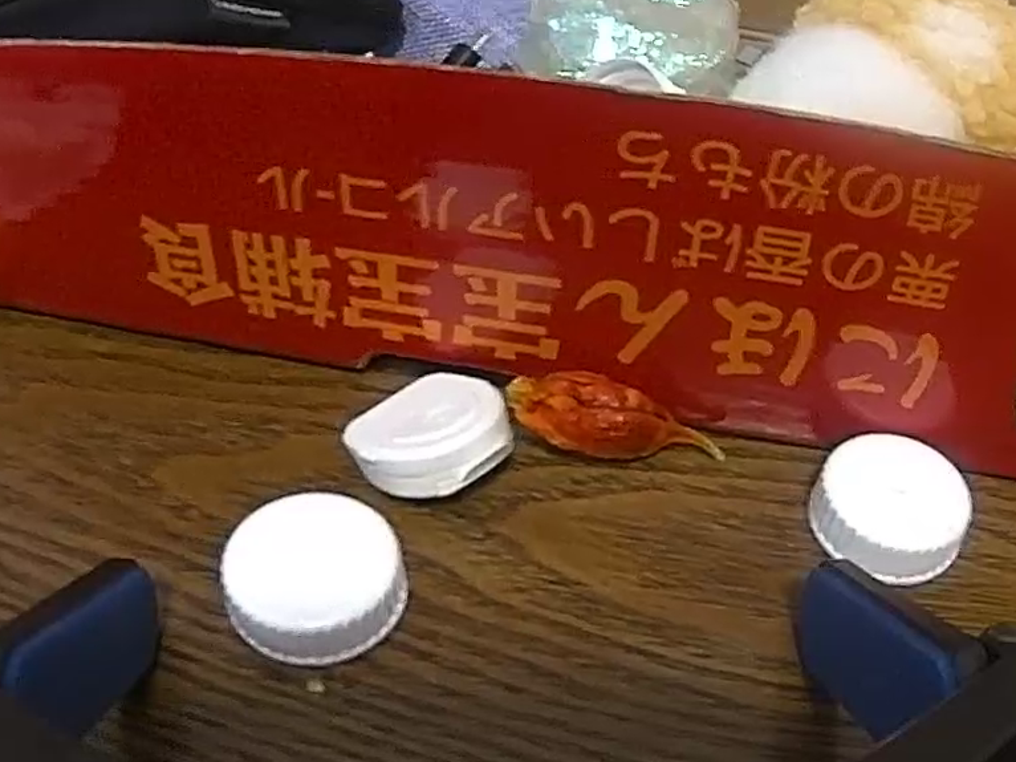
Would swinging the camera right bring the plush toy closer to the middle of the image?
Yes

If the white flip lid were moved slightly rightward in the frame, would it get farther from the plush toy in the image?
No

